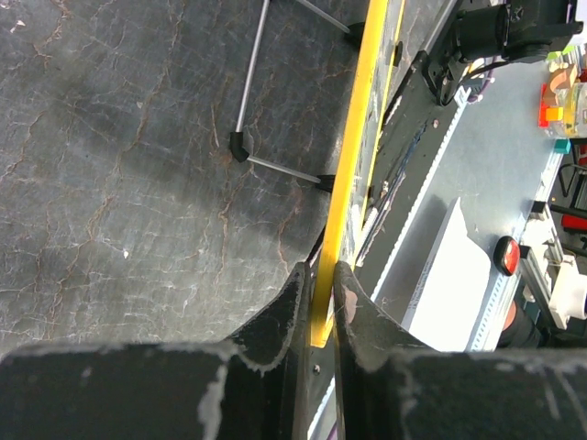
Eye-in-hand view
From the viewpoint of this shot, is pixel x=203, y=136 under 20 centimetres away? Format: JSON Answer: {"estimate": false}
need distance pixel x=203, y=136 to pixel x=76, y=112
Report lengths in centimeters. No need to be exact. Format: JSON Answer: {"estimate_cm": 9}
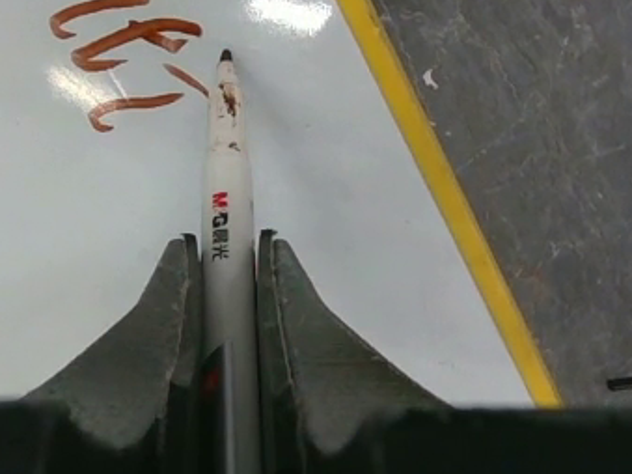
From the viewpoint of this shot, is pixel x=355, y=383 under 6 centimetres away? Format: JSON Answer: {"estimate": false}
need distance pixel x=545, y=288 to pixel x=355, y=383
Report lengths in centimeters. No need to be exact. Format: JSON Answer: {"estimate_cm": 41}
